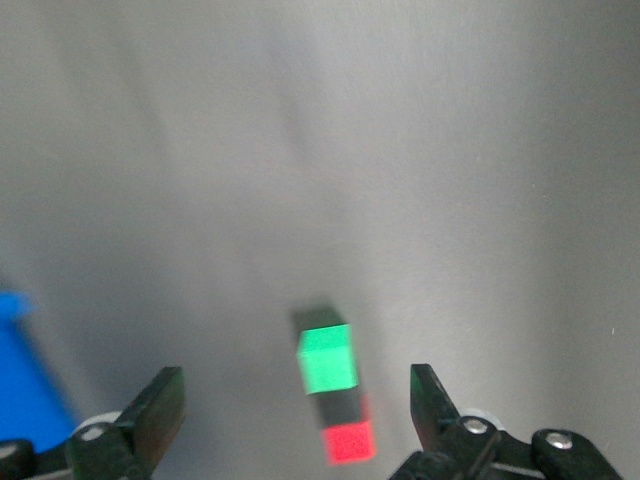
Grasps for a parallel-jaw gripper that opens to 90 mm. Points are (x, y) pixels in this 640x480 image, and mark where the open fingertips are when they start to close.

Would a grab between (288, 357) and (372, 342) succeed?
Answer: Yes

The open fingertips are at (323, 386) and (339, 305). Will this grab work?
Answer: Yes

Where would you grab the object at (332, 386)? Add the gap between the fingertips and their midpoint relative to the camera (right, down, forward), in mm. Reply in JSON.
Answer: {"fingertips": [[295, 354], [364, 342]], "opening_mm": 57, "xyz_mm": [5, 83, 309]}

